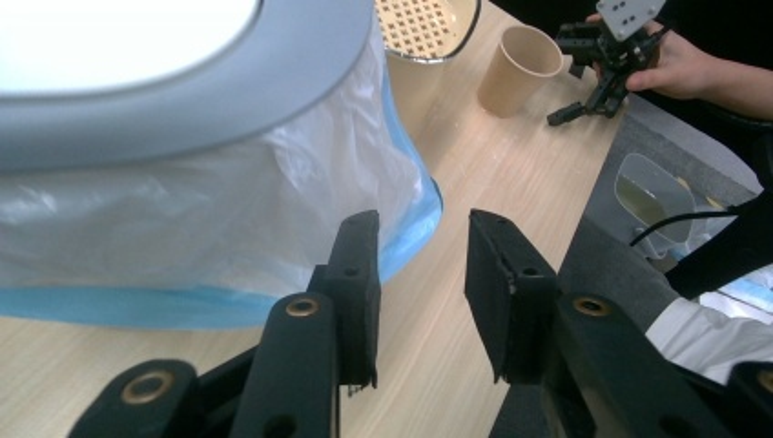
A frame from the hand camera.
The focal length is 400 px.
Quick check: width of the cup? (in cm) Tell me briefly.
Best guess: 5.7 centimetres.
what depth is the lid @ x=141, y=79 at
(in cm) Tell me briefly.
About 9.4 centimetres from the camera.
